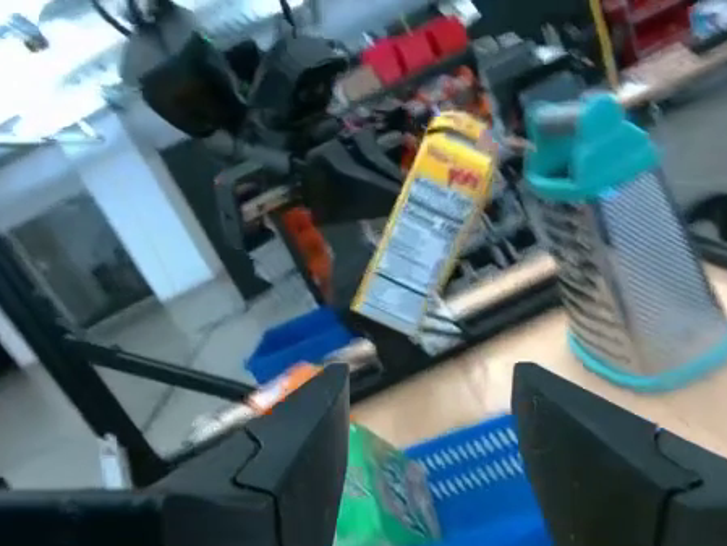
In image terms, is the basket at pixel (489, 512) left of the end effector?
no
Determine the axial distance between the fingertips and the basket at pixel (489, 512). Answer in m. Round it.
0.22
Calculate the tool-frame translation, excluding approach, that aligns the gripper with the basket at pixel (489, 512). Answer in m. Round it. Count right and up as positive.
0.08, -0.25
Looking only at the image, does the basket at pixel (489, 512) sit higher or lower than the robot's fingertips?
lower
